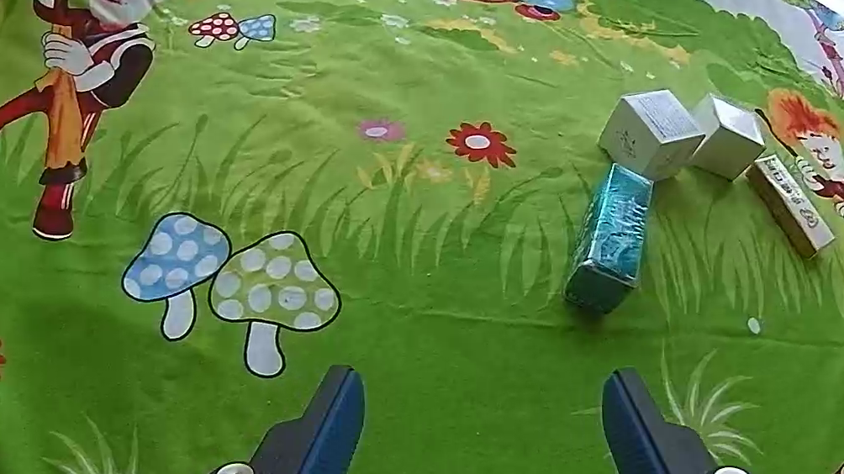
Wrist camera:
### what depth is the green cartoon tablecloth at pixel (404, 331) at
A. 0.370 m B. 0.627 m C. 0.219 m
C

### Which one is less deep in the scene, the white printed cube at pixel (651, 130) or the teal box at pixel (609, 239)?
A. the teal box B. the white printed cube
A

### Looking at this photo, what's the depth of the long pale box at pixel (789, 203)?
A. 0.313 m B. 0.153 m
A

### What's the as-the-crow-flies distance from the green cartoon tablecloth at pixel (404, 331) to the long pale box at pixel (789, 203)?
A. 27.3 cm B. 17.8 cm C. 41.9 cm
A

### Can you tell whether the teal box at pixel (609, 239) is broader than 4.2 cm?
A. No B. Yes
A

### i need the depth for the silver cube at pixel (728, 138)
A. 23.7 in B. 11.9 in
B

